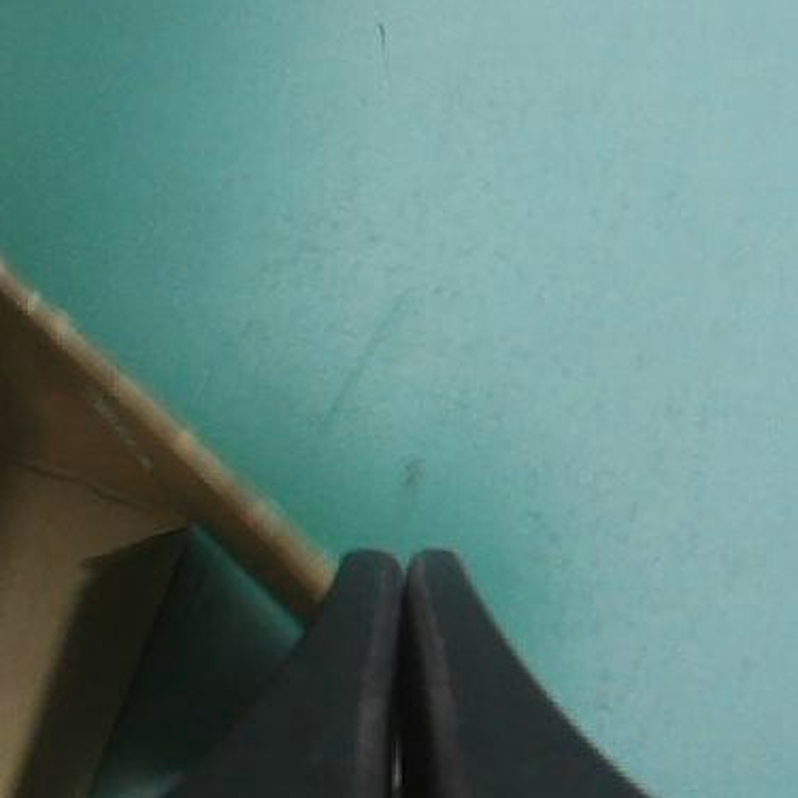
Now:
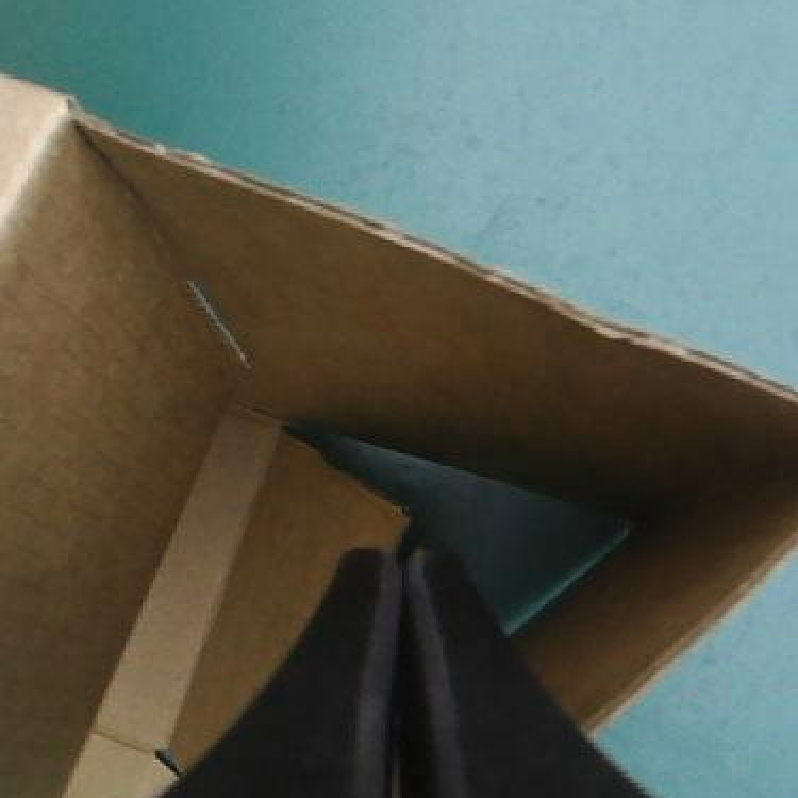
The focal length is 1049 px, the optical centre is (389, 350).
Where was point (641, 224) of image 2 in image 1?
[528, 310]
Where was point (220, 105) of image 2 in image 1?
[140, 208]
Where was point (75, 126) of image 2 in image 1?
out of view
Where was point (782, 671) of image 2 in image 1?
[667, 722]
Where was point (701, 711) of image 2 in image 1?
hidden
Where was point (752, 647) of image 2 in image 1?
[640, 701]
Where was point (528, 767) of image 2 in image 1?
on the gripper
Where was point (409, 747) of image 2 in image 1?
on the gripper
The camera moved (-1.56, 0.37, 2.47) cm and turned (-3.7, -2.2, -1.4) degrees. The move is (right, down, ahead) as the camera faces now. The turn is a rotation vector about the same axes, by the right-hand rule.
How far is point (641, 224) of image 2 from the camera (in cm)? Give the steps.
In image 1: (528, 310)
Lens distortion: small
Corrected for the turn = (528, 310) rotated by (3.7, 2.2, 1.4) degrees = (572, 245)
Parallax in x = 572 − 641 = -69 px
Pixels from centre = 572 − 389 = 183 px
Depth = (focal length × move right − pixels from centre × move ahead) ÷ parallax = (1049 × (-1.56) − 183 × 2.47) ÷ (-69) = (-1636.44 − 452.01) ÷ (-69) = -2088.45 ÷ (-69) = 30.3 cm
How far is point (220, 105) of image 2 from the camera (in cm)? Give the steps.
In image 1: (140, 208)
Lens distortion: small
Corrected for the turn = (140, 208) rotated by (3.7, 2.2, 1.4) degrees = (184, 134)
Parallax in x = 184 − 220 = -36 px
Pixels from centre = 184 − 389 = -205 px
Depth = (focal length × move right − pixels from centre × move ahead) ÷ parallax = (1049 × (-1.56) − (-205) × 2.47) ÷ (-36) = (-1636.44 − (-506.35)) ÷ (-36) = -1130.09 ÷ (-36) = 31.4 cm
